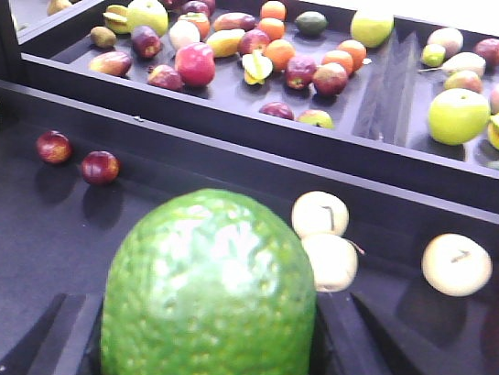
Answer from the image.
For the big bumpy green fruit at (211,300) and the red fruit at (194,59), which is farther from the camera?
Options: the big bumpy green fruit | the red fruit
the red fruit
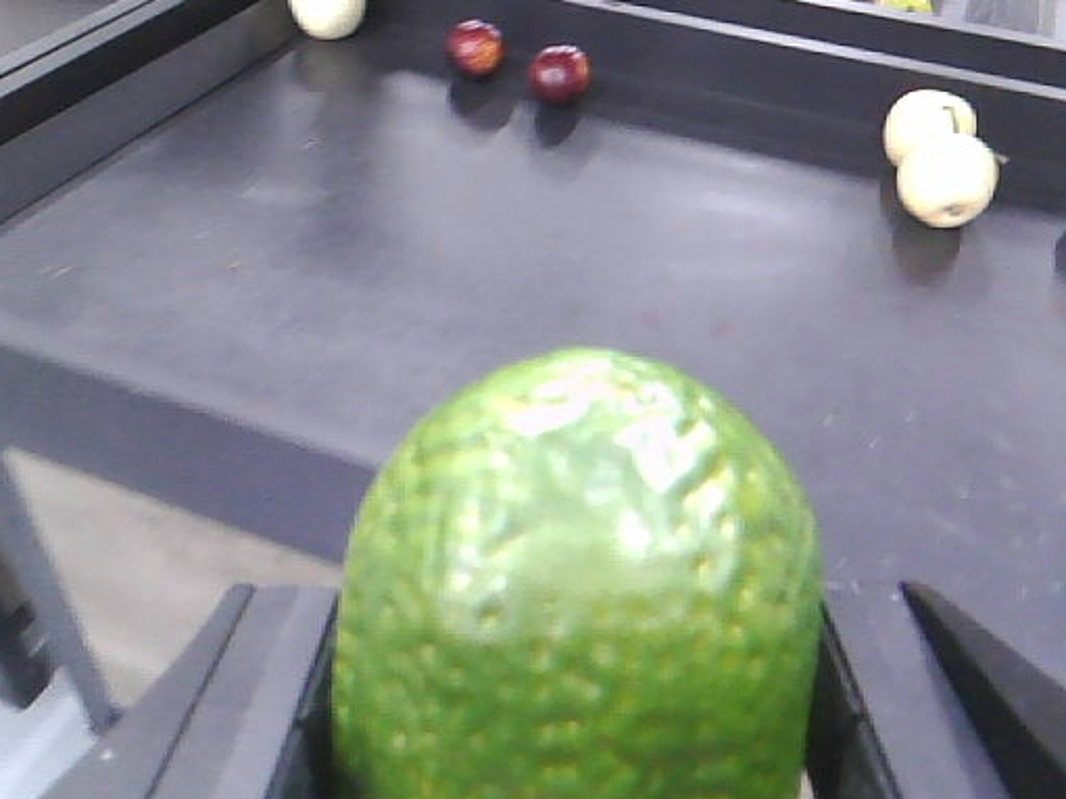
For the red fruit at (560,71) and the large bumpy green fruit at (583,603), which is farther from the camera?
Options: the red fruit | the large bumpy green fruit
the red fruit
